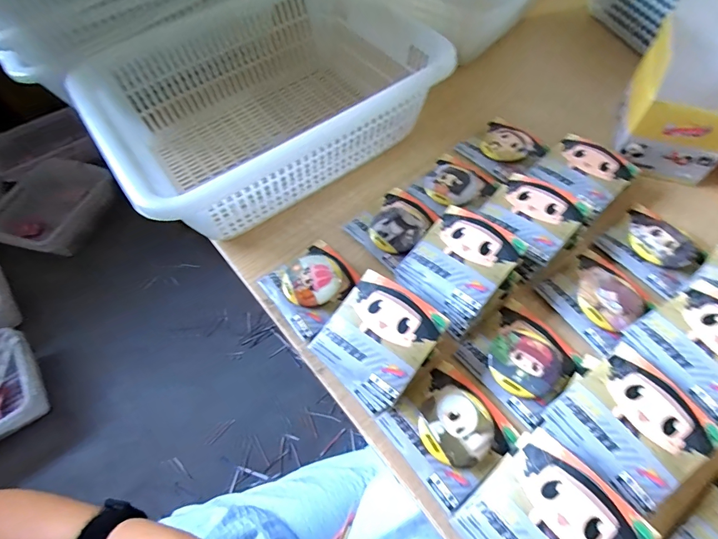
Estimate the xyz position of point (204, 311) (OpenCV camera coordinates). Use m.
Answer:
(-0.481, 0.132, 1.217)

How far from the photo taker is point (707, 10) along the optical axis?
372 mm

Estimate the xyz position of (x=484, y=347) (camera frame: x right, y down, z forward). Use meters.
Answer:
(0.110, 0.069, 0.339)

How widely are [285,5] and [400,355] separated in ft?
1.57

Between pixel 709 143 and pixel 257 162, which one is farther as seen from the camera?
pixel 709 143

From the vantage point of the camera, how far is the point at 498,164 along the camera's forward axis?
0.45 m

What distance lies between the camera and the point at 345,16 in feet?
1.74

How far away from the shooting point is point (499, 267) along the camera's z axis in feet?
1.11

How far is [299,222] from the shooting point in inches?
16.74

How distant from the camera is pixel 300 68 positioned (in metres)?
0.55

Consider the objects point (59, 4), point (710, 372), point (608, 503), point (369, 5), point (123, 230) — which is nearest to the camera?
point (608, 503)

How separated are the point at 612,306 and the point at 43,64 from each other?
629mm

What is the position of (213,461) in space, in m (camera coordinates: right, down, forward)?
(-0.358, 0.473, 0.962)

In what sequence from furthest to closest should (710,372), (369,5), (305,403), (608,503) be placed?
1. (305,403)
2. (369,5)
3. (710,372)
4. (608,503)

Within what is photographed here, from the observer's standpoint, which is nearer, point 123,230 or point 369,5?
point 369,5

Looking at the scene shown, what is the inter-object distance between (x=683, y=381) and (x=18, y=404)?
140.7 cm

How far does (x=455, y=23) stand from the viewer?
507 mm

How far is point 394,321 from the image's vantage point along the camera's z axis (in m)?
0.32

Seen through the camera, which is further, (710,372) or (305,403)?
(305,403)

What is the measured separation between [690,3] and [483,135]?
217 mm

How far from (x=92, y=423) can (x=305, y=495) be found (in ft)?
2.87

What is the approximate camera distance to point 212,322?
3.827 feet

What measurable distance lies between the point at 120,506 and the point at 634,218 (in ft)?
1.75
